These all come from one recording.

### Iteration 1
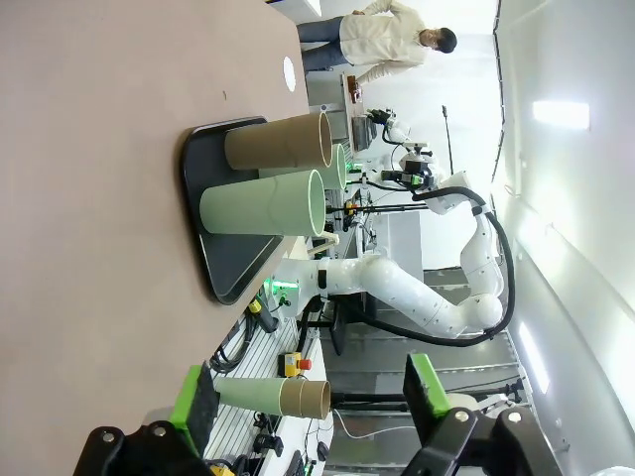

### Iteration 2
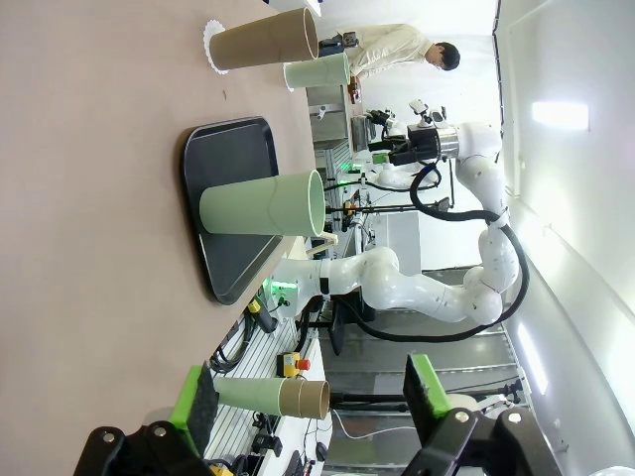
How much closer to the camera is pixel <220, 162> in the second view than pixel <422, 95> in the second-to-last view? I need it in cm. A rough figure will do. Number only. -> 248

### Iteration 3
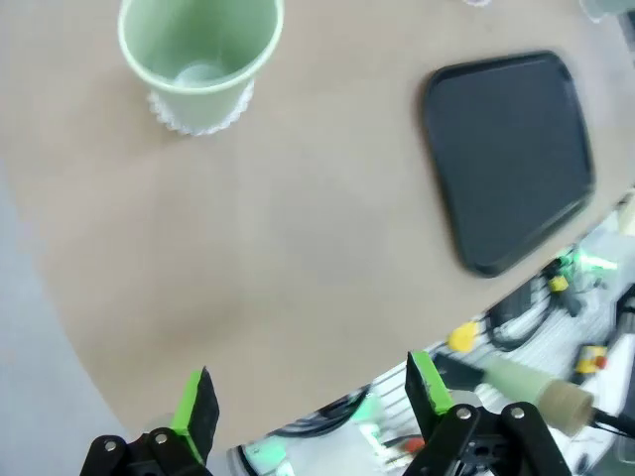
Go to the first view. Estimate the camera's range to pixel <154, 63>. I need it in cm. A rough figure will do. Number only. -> 38
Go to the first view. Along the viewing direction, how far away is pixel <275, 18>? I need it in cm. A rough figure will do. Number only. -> 81
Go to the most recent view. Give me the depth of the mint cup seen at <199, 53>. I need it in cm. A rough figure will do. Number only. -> 26
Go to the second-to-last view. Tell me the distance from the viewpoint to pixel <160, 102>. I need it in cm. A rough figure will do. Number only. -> 39
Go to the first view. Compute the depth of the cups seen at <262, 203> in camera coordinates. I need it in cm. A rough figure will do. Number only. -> 43
